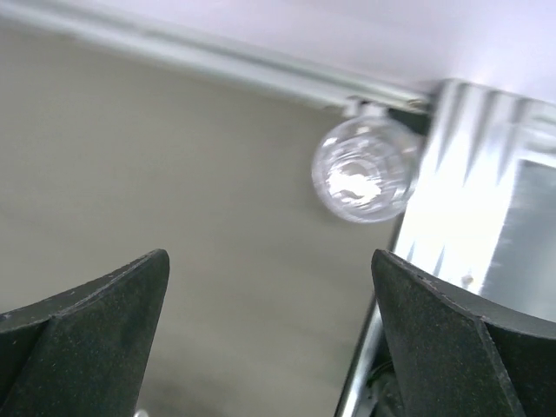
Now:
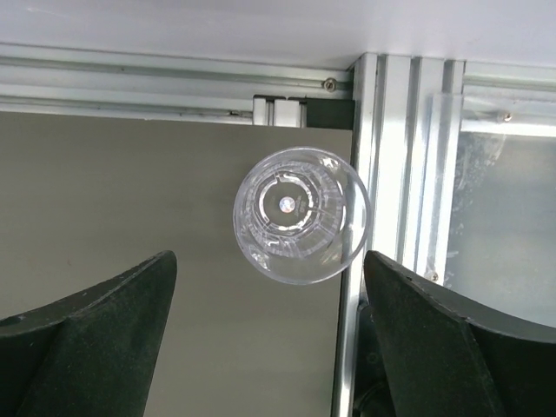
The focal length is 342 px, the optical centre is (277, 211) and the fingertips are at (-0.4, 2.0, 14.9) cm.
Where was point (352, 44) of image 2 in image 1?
[439, 69]
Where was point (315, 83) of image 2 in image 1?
[402, 100]
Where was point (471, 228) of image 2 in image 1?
[518, 246]
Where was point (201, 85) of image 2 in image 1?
[312, 81]
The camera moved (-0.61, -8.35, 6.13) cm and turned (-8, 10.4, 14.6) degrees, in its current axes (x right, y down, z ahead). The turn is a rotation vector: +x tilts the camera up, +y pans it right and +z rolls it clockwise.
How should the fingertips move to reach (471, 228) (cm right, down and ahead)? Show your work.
Same point in image 1: (518, 246)
Lens distortion: small
With the camera's turn undone = (518, 246) rotated by (8, -10.4, -14.6) degrees = (432, 149)
Disparity in y = 149 - 228 = -79 px
Pixels from centre = 149 - 211 = -62 px
Depth = (focal length * move down - pixels from centre * move ahead) / disparity = (342 * (-8.35) - (-62) * 6.13) / (-79) = (-2855.7 - (-380.06)) / (-79) = -2475.64 / (-79) = 31.3 cm
Right of the camera ~ 17.9 cm
Down from the camera ~ 1.5 cm
From the fingertips = (right, down, depth) - fingertips = (17.9, 1.5, 31.3) - (-0.4, 2.0, 14.9) = (18.3, -0.5, 16.4) cm
If I closed now, would that point be between the fingertips? no
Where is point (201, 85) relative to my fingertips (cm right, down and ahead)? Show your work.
Same point in image 1: (312, 81)
Lens distortion: small
With the camera's turn undone = (312, 81) rotated by (8, -10.4, -14.6) degrees = (208, 25)
Disparity in y = 25 - 85 = -60 px
Pixels from centre = 25 - 211 = -186 px
Depth = (focal length * move down - pixels from centre * move ahead) / disparity = (342 * (-8.35) - (-186) * 6.13) / (-60) = (-2855.7 - (-1140.18)) / (-60) = -1715.52 / (-60) = 28.6 cm
Right of the camera = (x - centre x) * depth / focal length = (201 - 277) * 28.6 / 342 = -6.4 cm
Down from the camera = (y - centre y) * depth / focal length = (85 - 211) * 28.6 / 342 = -10.5 cm
From the fingertips = (right, down, depth) - fingertips = (-6.4, -10.5, 28.6) - (-0.4, 2.0, 14.9) = (-6.0, -12.5, 13.7) cm
If I closed now, would that point be between the fingertips? no
